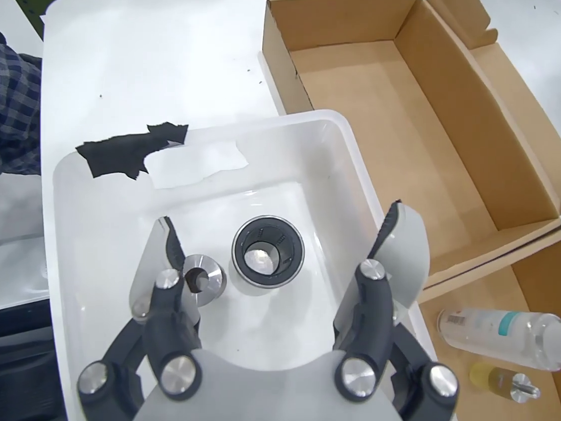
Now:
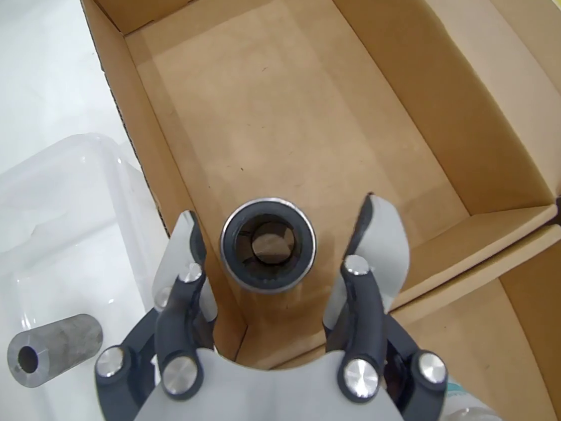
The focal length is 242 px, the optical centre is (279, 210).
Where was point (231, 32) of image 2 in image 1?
[346, 76]
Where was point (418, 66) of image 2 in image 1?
[475, 129]
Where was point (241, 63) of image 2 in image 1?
[353, 98]
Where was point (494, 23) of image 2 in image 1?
[509, 114]
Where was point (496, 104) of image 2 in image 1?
[527, 159]
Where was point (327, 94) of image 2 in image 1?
[410, 133]
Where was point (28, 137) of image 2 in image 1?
[167, 104]
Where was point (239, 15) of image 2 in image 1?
[352, 66]
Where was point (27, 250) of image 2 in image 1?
[173, 196]
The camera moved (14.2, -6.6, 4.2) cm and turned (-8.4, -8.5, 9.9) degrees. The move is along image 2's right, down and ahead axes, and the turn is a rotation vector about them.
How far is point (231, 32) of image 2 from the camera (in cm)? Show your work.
Same point in image 1: (346, 76)
Lens distortion: small
Without the rotation = (346, 76) rotated by (8.4, 8.5, -9.9) degrees = (364, 2)
Disparity in x = 364 − 231 = 133 px
Pixels from centre = 364 − 279 = 85 px
Depth = (focal length × move right − pixels from centre × move ahead) / disparity = (242 × 14.2 − 85 × 4.2) / 133 = (3436.4 − 357) / 133 = 3079.4 / 133 = 23.2 cm
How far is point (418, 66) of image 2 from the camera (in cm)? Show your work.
Same point in image 1: (475, 129)
Lens distortion: too large to triangulate
Depth ≈ 17.4 cm
